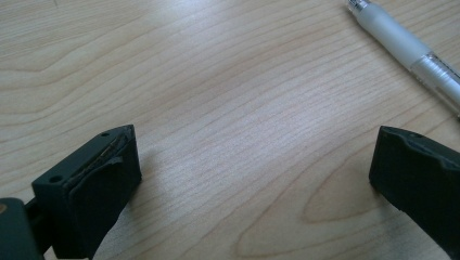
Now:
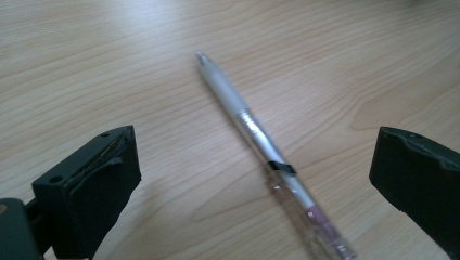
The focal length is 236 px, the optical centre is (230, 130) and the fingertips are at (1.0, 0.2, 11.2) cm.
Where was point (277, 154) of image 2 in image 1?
out of view
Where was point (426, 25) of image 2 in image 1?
out of view
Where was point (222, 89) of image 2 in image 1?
[390, 32]
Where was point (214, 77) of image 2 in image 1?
[377, 21]
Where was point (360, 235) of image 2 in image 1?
out of view
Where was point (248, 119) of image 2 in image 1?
[433, 64]
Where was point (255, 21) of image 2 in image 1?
out of view
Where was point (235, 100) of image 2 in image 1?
[411, 42]
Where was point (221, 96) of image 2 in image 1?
[387, 42]
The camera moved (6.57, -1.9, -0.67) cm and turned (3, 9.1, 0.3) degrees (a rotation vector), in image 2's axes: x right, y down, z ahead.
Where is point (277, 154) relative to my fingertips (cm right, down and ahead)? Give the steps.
Same point in image 1: out of view, so can't triangulate
Depth by eye ≈ 12.4 cm
Right of the camera = (x - centre x) × depth / focal length = (277 - 230) × 12.4 / 236 = 2.5 cm
Down from the camera = (y - centre y) × depth / focal length = (154 - 130) × 12.4 / 236 = 1.3 cm
From the fingertips = (right, down, depth) - fingertips = (2.5, 1.3, 12.4) - (1.0, 0.2, 11.2) = (1.5, 1.1, 1.2) cm
Is that point where the fingertips would close? maybe
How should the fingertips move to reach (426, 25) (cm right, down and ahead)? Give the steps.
Same point in image 1: out of view, so can't triangulate
Depth by eye ≈ 20.9 cm
Right of the camera ≈ 17.6 cm
Down from the camera ≈ -9.4 cm
From the fingertips = (right, down, depth) - fingertips = (17.6, -9.4, 20.9) - (1.0, 0.2, 11.2) = (16.6, -9.6, 9.7) cm
Is that point where the fingertips would close? no
